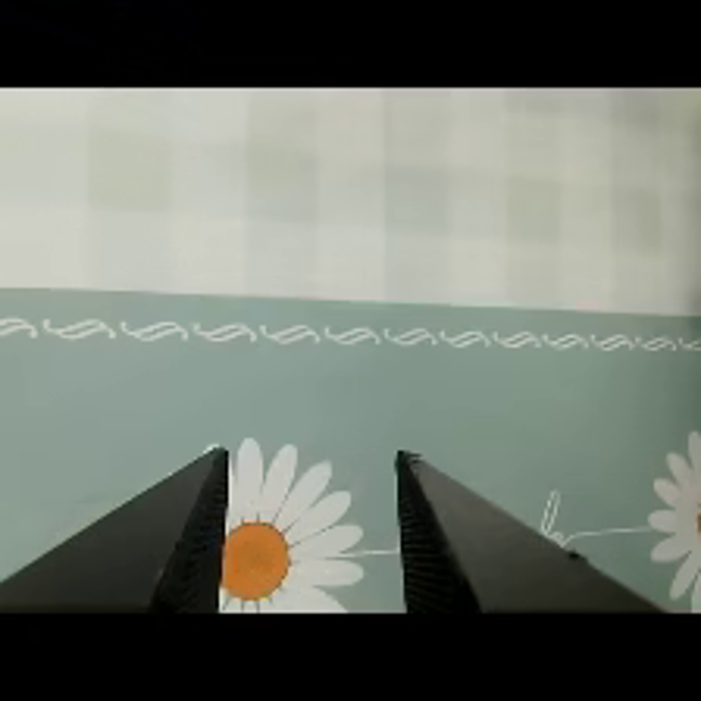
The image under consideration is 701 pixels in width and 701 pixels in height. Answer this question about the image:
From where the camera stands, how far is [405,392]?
412 millimetres

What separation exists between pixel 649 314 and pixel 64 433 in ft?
1.166

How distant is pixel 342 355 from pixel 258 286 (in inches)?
2.28

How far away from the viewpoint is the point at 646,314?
1.557 ft

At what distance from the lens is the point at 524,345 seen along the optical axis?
0.442m

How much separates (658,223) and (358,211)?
209 mm

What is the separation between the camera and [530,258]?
1.466ft

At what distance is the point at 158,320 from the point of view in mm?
368

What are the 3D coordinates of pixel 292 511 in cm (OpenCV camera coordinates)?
(-1.7, 7.6, 38.5)

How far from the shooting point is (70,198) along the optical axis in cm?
35.8

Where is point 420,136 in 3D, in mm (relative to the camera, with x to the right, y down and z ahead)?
(53, -128, 425)

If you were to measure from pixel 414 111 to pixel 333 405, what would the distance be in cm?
17.3

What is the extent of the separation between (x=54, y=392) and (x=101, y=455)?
0.036 m

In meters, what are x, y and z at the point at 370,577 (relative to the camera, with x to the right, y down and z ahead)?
(0.023, 0.114, 0.397)

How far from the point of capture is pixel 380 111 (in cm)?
41.7

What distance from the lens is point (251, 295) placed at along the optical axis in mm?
386

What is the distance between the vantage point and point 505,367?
17.18 inches

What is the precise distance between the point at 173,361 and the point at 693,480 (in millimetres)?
336
